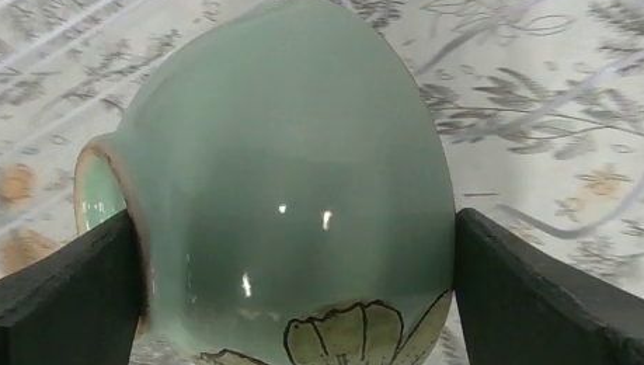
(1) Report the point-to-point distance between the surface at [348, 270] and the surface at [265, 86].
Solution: In the real scene, the surface at [348, 270] and the surface at [265, 86] are separated by 0.044 meters, point to point.
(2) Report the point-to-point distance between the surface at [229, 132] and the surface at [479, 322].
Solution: In the real scene, the surface at [229, 132] and the surface at [479, 322] are separated by 0.065 meters, point to point.
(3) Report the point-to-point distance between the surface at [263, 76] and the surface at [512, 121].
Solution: In the real scene, the surface at [263, 76] and the surface at [512, 121] are separated by 0.154 meters, point to point.
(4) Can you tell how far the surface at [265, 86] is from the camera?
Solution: The distance from the camera to the surface at [265, 86] is 0.136 meters.
